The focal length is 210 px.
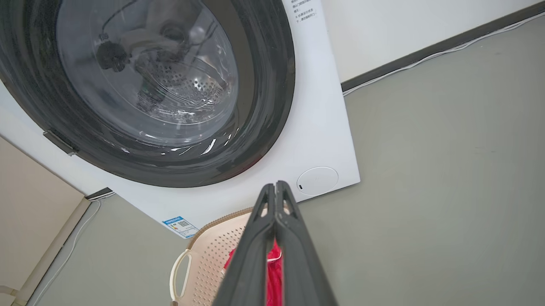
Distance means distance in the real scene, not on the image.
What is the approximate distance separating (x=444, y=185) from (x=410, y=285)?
0.246 m

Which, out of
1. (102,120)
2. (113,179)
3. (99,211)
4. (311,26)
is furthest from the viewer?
(99,211)

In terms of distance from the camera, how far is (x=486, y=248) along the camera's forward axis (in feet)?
1.192

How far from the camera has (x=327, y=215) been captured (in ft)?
1.790

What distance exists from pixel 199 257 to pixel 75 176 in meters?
1.223

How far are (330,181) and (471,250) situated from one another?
0.993ft

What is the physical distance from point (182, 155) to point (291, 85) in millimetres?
276

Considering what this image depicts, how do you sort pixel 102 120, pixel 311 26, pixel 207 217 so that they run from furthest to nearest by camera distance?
pixel 207 217 > pixel 102 120 > pixel 311 26

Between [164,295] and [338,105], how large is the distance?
0.703m

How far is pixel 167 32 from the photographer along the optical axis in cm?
33.1

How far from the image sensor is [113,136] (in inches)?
16.26

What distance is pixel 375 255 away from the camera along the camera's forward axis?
0.437 m

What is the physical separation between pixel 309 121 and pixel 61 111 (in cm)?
46.3

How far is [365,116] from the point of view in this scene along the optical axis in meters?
0.743

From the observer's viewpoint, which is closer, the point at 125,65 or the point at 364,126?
the point at 125,65

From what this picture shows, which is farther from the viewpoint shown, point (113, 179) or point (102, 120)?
point (113, 179)

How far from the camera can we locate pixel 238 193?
1.828 ft

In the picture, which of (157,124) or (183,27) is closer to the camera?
(183,27)

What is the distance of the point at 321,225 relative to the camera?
0.534m

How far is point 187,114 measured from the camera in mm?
430

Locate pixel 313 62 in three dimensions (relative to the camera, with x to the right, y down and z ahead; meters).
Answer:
(0.070, -0.155, 0.348)

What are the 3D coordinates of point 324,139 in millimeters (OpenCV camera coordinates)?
(116, -33, 456)

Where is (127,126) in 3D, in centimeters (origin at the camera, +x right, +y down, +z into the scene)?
(-29.4, -5.8, 41.7)
